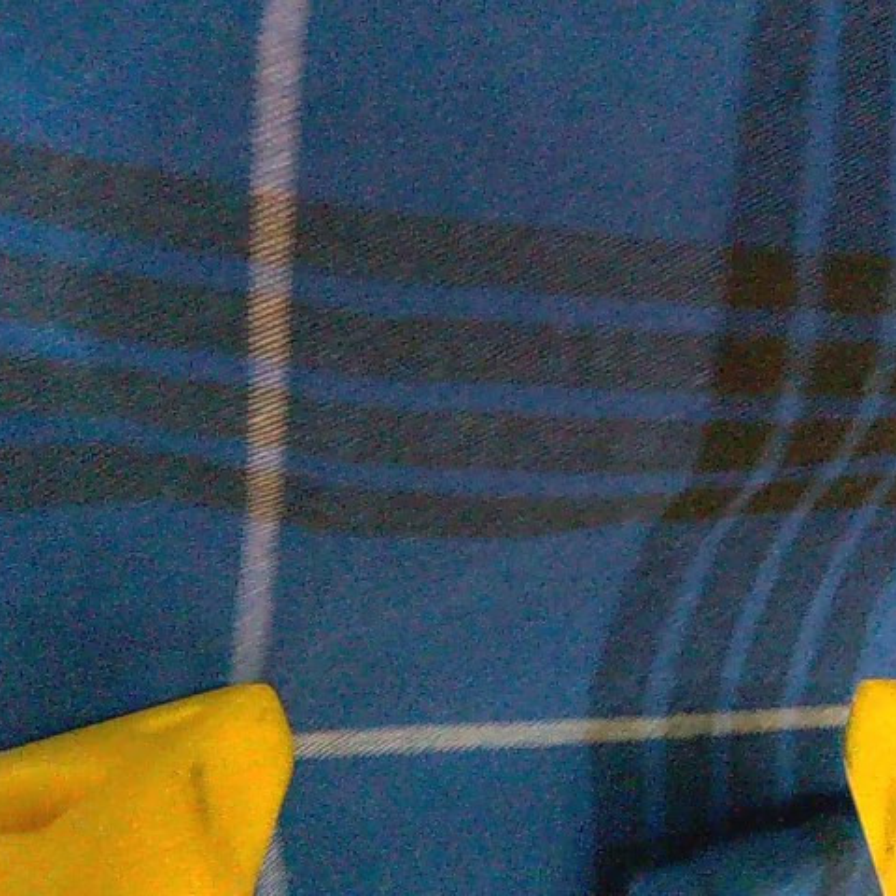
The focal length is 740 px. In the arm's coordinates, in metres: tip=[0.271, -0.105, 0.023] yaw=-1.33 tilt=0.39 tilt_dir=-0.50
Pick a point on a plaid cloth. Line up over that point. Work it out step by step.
Plaid cloth: at (553, 387)
Going straight down, the gripper lands at: (550, 701)
Error right in the picture ~ 0.000 m
Error up in the picture ~ 0.042 m
Picture right, in the arm's axes = (cos(yaw), sin(yaw)) = (cos(-1.33), sin(-1.33)) = (0.238, -0.971)
Picture up, in the arm's axes = (-sin(yaw), cos(yaw)) = (0.971, 0.238)
Move = error right * picture right + error up * picture up = 0.000 * (0.238, -0.971) + 0.042 * (0.971, 0.238) = (0.041, 0.010) m
New position = tip + move = (0.271, -0.105) + (0.041, 0.010) = (0.312, -0.095) m
Distance to move = sqrt(0.041**2 + 0.010**2) = 0.042 m
Already lined up (within 0.02 m)? 0.042 >= 0.02, so no
